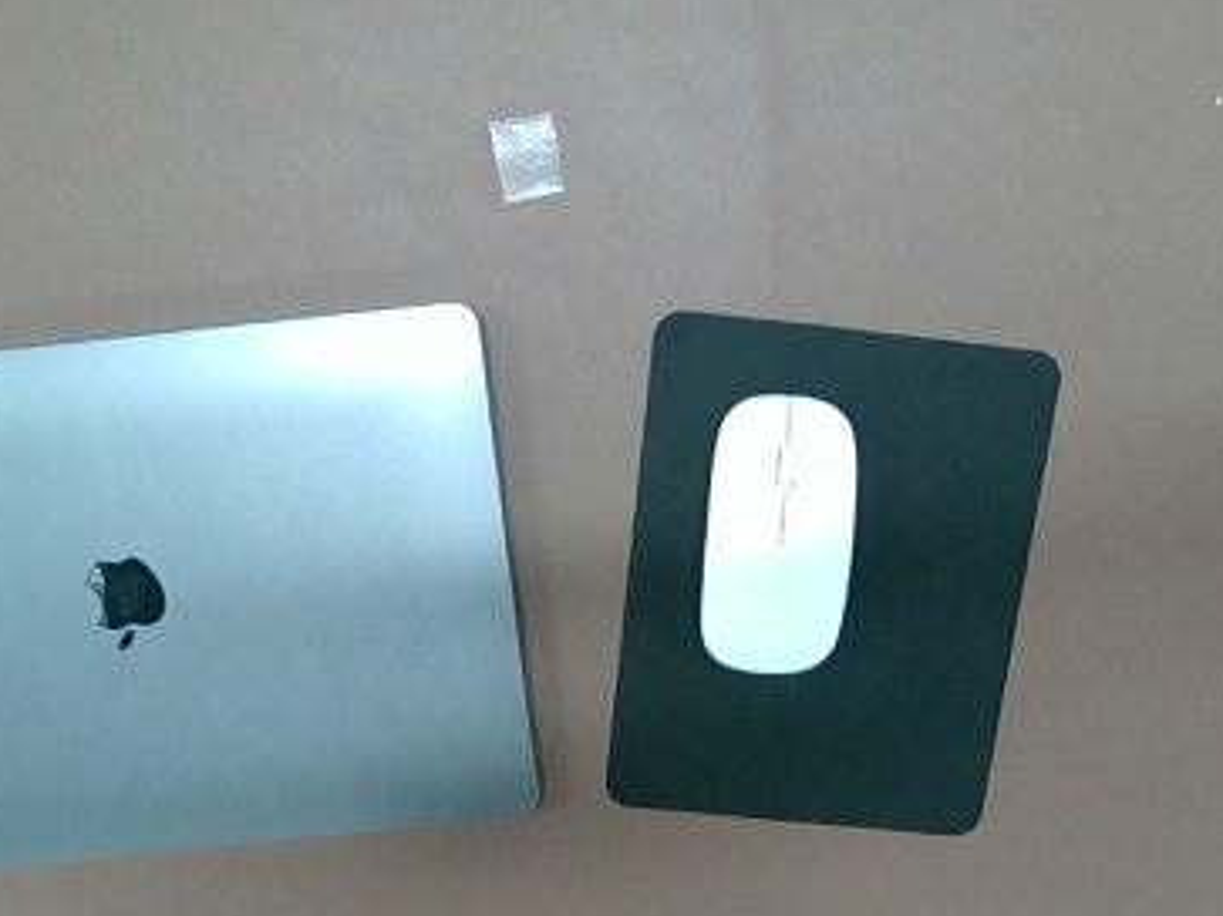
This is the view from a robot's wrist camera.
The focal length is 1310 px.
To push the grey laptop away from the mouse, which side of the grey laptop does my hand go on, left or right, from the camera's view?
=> Right
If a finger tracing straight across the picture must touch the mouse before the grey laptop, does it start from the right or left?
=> Right
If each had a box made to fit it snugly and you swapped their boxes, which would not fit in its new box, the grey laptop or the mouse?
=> The grey laptop
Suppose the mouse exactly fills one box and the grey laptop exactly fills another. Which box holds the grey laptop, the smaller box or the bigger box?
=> The bigger box
